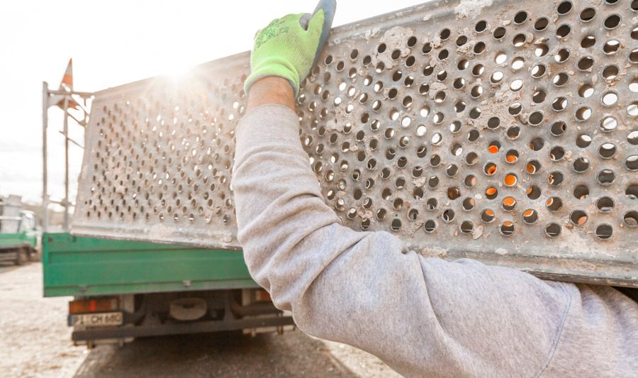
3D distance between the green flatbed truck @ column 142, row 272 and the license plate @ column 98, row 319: 2 ft.
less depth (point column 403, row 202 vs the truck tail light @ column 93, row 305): Point column 403, row 202.
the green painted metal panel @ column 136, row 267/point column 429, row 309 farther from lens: The green painted metal panel @ column 136, row 267.
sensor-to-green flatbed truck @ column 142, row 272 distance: 16 ft.
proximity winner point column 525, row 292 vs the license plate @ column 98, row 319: Point column 525, row 292.
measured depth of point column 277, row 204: 6 ft.
